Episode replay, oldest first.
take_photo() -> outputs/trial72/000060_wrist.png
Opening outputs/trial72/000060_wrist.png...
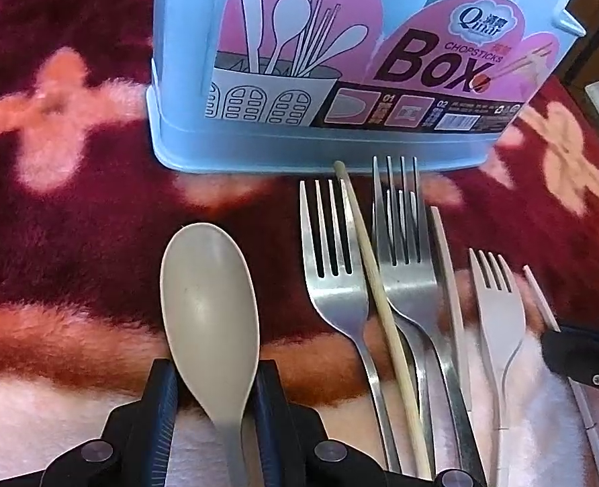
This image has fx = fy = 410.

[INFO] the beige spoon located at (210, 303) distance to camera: 4.8 inches
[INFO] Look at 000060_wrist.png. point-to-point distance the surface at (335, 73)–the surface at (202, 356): 4.0 inches
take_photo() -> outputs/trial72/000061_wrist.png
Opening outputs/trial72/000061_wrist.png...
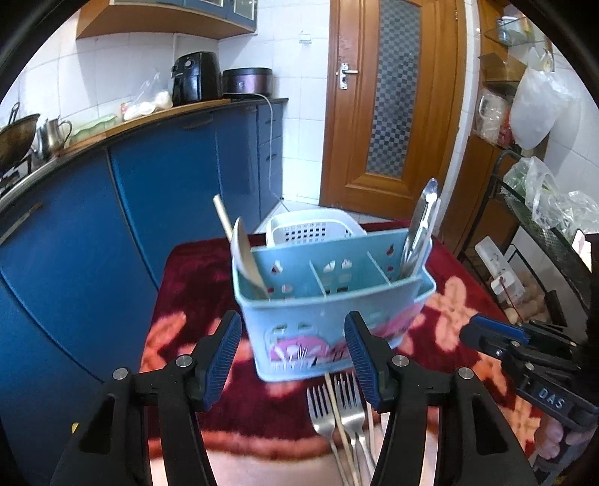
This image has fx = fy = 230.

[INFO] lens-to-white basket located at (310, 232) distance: 14.4 inches
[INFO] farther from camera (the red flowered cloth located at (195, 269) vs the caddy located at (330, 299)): the red flowered cloth
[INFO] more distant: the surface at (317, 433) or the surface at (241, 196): the surface at (241, 196)
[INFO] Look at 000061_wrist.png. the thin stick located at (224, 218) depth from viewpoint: 6.7 inches
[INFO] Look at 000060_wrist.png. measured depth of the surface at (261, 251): 5.8 inches
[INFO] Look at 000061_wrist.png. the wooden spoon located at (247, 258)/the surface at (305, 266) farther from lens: the surface at (305, 266)
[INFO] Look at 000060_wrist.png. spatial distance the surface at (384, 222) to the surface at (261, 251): 2.0 inches
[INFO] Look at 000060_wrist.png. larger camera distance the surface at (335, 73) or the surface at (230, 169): the surface at (230, 169)
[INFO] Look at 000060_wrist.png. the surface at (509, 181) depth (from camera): 8.9 inches
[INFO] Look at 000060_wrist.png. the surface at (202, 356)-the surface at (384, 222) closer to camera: the surface at (202, 356)
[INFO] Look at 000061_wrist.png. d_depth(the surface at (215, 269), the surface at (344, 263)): 5.7 inches
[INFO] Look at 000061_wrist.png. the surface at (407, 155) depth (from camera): 50.2 inches
